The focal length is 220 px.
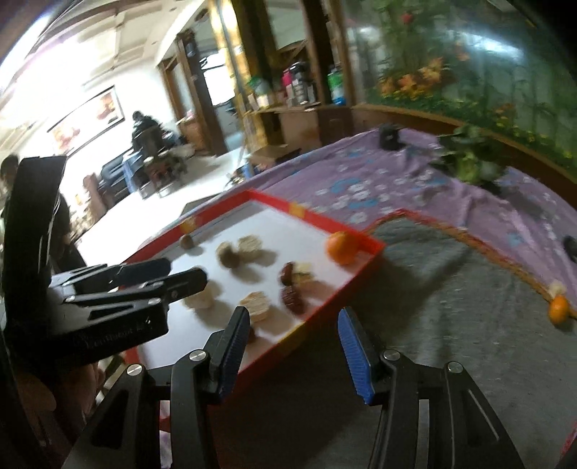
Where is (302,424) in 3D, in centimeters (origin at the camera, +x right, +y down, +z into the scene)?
(0.9, 12.4, 13.1)

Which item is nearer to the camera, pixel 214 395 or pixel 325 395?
pixel 214 395

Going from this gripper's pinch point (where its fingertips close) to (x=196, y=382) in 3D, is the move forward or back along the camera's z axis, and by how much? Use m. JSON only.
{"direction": "back", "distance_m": 0.068}

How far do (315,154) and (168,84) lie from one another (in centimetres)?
484.5

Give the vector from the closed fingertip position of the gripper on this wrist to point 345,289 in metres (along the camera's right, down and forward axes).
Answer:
(0.044, -0.009, 0.049)

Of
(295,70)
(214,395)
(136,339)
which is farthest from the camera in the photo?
(295,70)

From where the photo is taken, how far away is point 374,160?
1.431 ft

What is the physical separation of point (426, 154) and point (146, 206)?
3190 millimetres

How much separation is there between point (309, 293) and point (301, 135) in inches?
64.81

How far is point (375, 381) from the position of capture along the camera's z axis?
65 mm

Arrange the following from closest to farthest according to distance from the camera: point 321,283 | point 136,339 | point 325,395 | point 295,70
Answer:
point 136,339 → point 325,395 → point 321,283 → point 295,70

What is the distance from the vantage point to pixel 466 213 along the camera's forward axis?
26.0cm

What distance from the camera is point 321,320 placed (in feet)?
0.57

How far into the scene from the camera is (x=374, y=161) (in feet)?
1.41

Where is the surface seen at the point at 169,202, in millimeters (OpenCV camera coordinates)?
(-1502, -664, 2408)

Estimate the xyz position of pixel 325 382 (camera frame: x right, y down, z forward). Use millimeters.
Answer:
(27, 98, 152)

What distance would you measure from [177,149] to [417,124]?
296.7 centimetres

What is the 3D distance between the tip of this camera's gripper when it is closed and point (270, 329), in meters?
0.07

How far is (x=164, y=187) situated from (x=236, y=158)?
1.18 metres

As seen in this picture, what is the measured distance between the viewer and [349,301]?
0.20 metres

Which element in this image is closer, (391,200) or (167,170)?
(391,200)

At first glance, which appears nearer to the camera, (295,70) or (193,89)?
(295,70)

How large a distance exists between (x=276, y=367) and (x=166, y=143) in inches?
130.41

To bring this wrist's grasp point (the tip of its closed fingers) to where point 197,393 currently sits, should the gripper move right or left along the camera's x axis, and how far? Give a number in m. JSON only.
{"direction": "left", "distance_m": 0.030}

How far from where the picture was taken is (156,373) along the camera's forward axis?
2.57 inches

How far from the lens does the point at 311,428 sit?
0.419 feet

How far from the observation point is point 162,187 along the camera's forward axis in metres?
2.83
